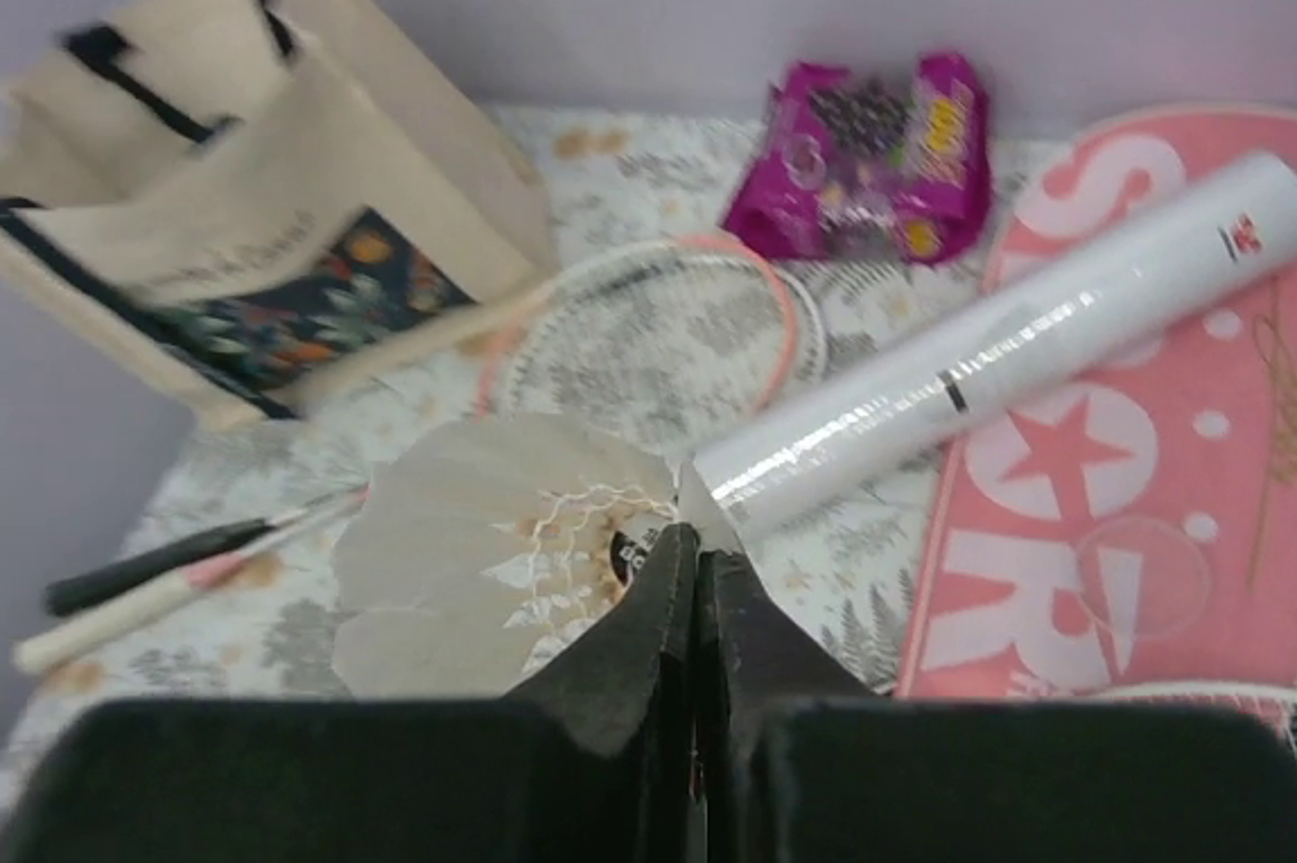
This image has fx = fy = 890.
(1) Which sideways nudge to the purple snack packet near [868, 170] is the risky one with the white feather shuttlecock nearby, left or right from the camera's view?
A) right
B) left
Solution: B
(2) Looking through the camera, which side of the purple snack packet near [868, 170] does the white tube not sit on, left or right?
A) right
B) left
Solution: B
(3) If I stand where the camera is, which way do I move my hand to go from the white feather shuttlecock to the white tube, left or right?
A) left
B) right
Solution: B
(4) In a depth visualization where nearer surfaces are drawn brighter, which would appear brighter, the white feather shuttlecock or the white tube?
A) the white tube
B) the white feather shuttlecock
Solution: B
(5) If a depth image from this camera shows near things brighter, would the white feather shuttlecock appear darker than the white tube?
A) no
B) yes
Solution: A
